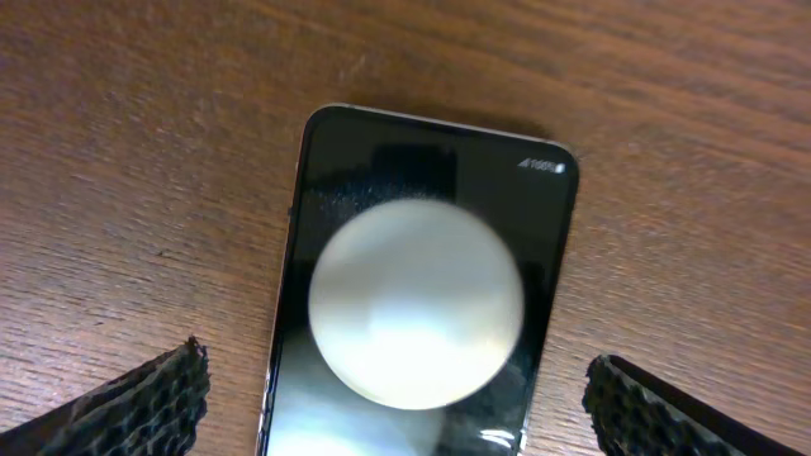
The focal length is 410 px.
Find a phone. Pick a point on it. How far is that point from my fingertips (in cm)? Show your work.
Where the fingertips would meet: at (402, 374), depth ~ 9.5 cm
Phone: at (384, 157), depth ~ 10.7 cm
Ahead = object depth - fingertip depth = 10.7 - 9.5 = 1.2 cm
Right of the fingertips ~ -0.5 cm
Down from the fingertips ~ -5.2 cm
Total distance = sqrt(ahead**2 + right**2 + down**2) = sqrt(1.2**2 + (-0.5)**2 + (-5.2)**2) = 5.4 cm
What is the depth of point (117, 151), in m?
0.112
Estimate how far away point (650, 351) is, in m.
0.120
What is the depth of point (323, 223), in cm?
10.8
